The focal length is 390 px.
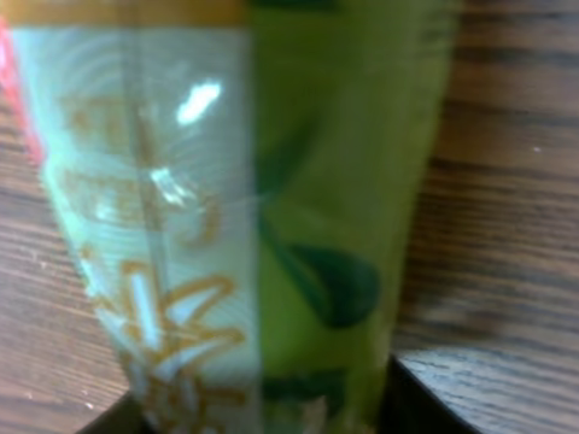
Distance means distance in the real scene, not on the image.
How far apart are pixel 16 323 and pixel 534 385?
0.538 feet

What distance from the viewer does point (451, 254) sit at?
0.084 meters

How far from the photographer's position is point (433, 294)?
88mm

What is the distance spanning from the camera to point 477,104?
0.071m

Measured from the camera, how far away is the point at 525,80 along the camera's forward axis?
0.219 ft

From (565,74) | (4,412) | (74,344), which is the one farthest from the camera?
(4,412)

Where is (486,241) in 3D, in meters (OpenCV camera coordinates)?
(0.040, 0.005, 0.080)

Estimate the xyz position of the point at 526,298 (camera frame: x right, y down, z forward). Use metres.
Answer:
(0.049, 0.017, 0.082)

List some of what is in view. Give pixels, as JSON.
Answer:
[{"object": "packet", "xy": [235, 206]}]

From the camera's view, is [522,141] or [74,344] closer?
[522,141]

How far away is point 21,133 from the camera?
0.334ft

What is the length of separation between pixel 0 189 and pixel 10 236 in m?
0.016

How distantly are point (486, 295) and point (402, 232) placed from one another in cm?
2.3

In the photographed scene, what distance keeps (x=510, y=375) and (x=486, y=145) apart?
0.181 ft

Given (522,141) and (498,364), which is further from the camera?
(498,364)

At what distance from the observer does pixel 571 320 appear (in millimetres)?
82

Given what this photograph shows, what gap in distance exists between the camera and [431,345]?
0.094 m

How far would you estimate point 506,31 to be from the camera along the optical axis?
0.212ft
